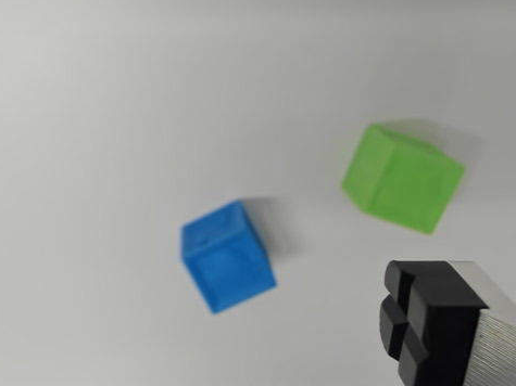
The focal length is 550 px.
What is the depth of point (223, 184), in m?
0.445
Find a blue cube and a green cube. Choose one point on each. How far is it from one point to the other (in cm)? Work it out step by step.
Blue cube: pixel (225, 255), depth ≈ 40.4 cm
Green cube: pixel (401, 180), depth ≈ 38.7 cm
Offset across the image ≈ 13.4 cm
Depth offset = 40.4 − 38.7 = 1.7 cm
Distance = √(offset across the image² + depth offset²) = √(13.4² + 1.7²) = 13.5 cm
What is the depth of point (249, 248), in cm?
40.1
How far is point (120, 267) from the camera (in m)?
0.464
